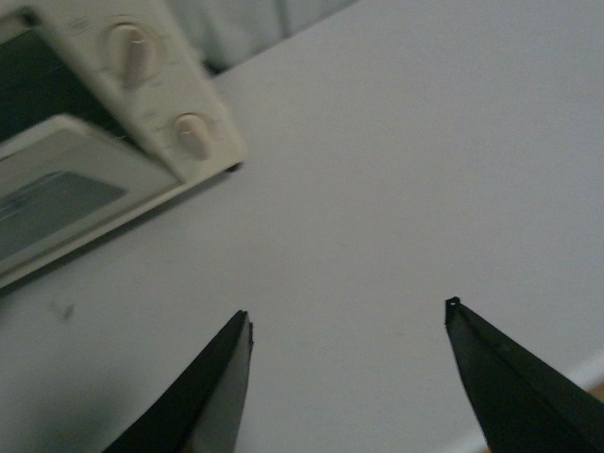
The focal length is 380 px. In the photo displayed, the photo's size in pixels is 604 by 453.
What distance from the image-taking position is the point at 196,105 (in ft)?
0.982

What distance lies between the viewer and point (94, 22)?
0.746 ft

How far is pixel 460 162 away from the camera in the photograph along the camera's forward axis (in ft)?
1.020

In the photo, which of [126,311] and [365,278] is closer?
[365,278]

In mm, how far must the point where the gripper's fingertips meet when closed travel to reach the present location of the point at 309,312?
178

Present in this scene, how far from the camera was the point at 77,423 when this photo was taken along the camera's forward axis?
273 millimetres

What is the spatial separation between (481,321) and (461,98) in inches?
12.29

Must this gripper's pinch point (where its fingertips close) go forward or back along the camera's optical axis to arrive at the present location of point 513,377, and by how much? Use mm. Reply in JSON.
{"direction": "back", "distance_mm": 29}

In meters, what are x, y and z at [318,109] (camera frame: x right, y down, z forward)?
(0.016, -0.124, 0.382)

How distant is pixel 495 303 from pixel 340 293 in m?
0.105

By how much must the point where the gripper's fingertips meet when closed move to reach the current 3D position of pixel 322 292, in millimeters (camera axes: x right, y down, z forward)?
(7, 23, 180)

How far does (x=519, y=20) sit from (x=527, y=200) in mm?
225

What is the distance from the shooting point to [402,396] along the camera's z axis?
232 mm

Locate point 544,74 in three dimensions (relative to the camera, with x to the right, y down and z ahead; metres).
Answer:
(0.219, -0.143, 0.337)

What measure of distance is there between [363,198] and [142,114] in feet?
0.609

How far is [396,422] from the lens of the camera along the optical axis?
0.741 feet

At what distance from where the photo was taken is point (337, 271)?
0.286 meters

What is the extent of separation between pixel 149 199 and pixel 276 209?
0.112 metres

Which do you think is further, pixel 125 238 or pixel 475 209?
pixel 125 238

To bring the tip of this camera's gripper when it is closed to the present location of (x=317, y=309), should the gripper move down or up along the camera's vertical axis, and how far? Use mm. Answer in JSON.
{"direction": "down", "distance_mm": 34}

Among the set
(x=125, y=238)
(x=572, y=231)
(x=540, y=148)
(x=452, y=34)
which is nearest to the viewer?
(x=572, y=231)

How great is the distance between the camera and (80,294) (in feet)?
1.080

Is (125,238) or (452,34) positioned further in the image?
(452,34)

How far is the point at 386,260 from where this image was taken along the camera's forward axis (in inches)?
11.08

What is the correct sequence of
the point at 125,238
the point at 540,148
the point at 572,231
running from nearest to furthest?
the point at 572,231
the point at 540,148
the point at 125,238

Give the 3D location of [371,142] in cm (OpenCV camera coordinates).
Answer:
(6.3, -8.2, 34.4)

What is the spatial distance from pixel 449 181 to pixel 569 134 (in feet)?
0.337
